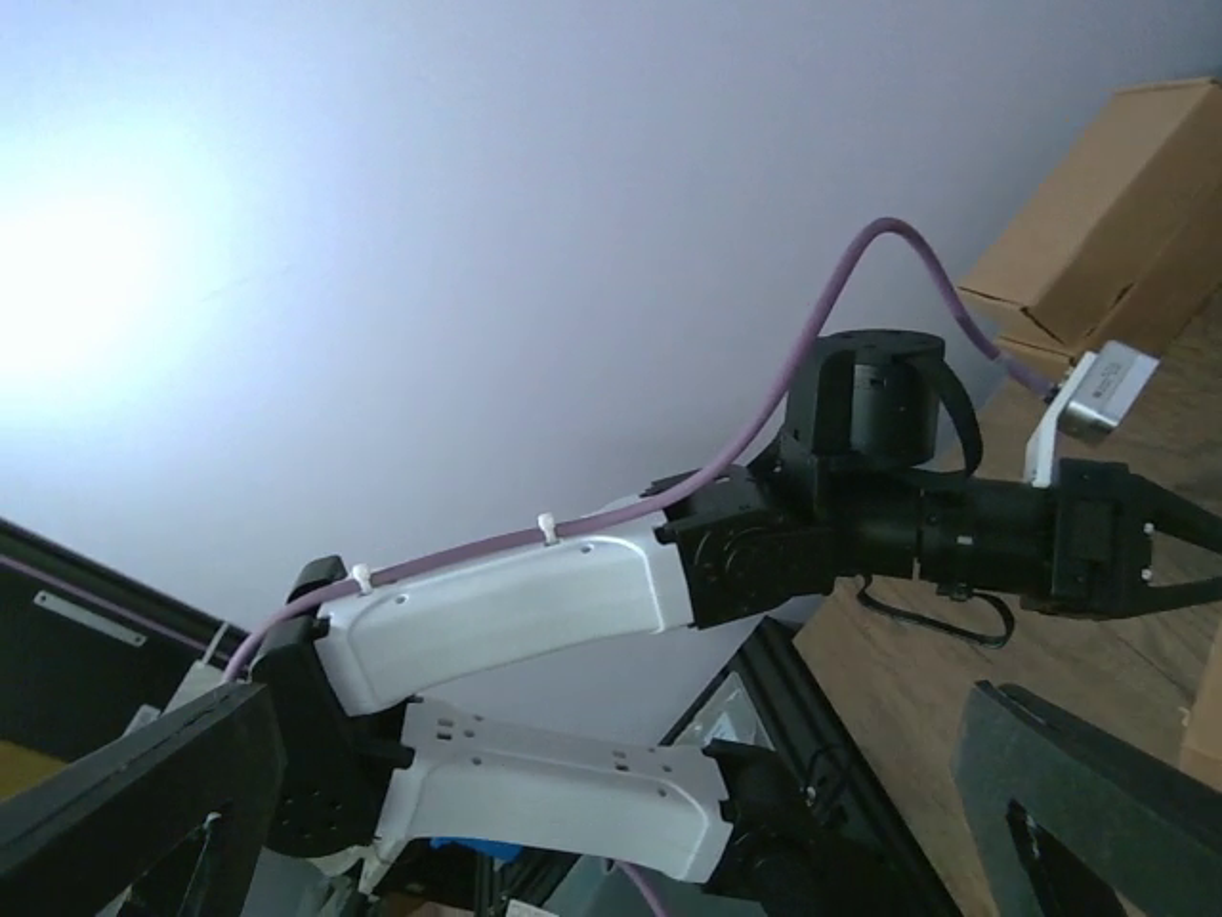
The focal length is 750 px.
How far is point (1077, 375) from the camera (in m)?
0.361
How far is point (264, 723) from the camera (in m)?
0.101
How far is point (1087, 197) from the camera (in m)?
0.521
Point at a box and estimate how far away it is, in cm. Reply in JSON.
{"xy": [1110, 256], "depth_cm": 50.8}
